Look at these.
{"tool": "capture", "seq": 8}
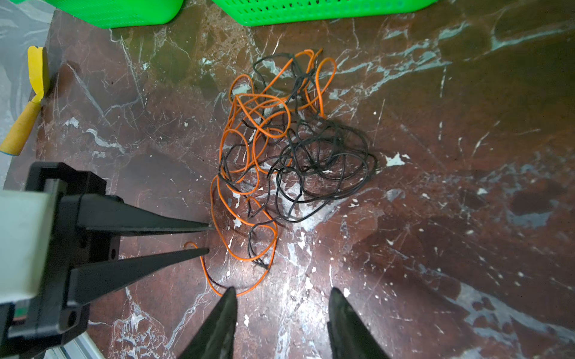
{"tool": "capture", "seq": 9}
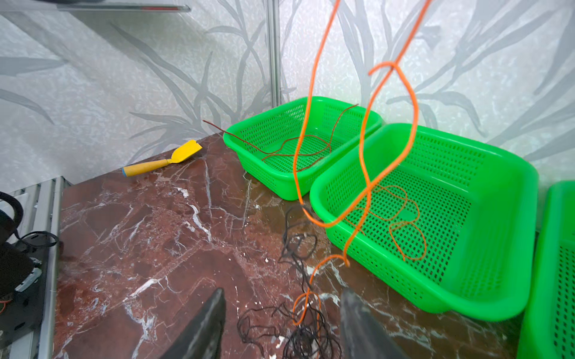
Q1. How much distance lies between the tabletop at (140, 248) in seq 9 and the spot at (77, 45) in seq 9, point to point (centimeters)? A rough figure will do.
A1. 47cm

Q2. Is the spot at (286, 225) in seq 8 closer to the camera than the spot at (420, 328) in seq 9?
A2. yes

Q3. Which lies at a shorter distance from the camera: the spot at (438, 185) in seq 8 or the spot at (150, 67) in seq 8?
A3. the spot at (438, 185) in seq 8

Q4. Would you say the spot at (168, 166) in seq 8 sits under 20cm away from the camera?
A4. no

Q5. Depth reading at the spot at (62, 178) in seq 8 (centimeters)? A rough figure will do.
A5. 13cm

